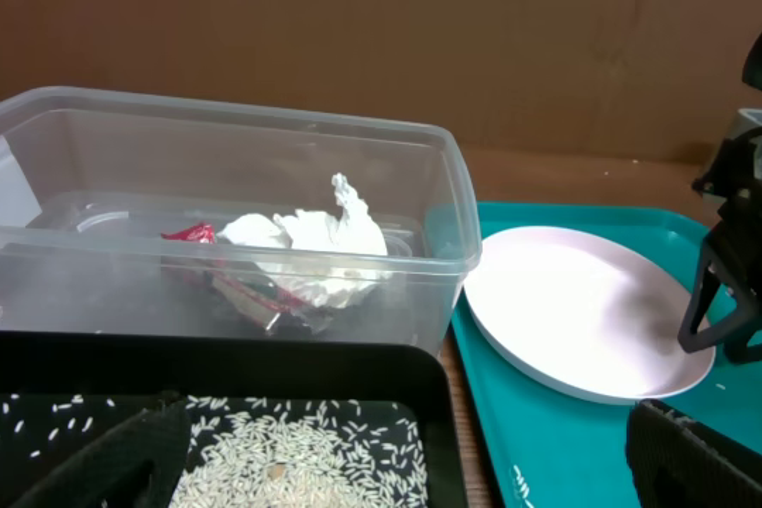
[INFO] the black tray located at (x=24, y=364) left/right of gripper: left
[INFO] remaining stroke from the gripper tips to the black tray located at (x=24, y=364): 119 millimeters
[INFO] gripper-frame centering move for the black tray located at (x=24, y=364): left: 204 millimeters and down: 86 millimeters
